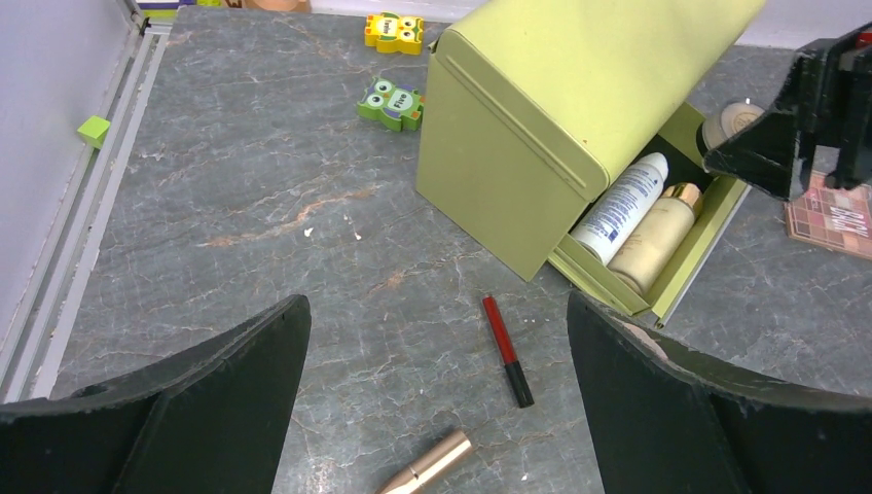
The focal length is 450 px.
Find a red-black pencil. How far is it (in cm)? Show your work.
Location: (506, 350)
Edge pixels: (487, 296), (527, 407)
Size in the image = sqrt((527 - 487)^2 + (407 - 296)^2) = 118 px
Actual size: about 10.0 cm
Depth = focal length * actual size / size in the image = 450 * 10.0 / 118 = 38.1 cm
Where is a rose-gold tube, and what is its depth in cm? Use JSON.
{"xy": [427, 463], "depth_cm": 33.6}
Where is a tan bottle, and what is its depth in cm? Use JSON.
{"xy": [658, 235], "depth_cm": 40.8}
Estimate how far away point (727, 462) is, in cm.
6.7
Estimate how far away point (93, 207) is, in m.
0.43
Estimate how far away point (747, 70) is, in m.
0.62
